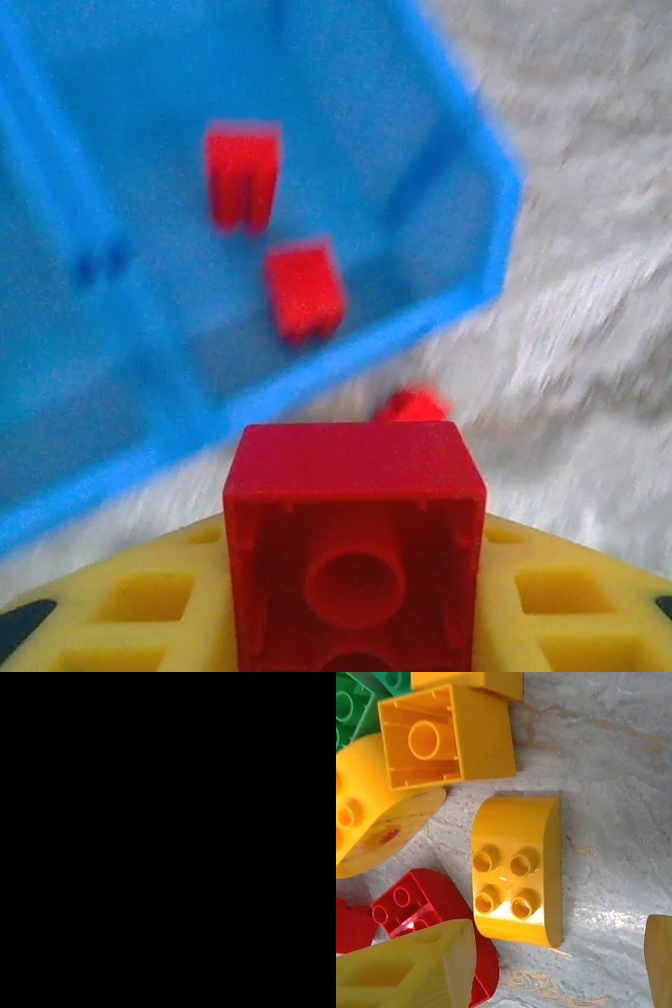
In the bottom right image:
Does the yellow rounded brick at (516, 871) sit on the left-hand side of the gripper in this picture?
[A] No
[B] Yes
B
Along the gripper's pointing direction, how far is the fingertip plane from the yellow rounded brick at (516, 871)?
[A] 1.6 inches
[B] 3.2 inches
A
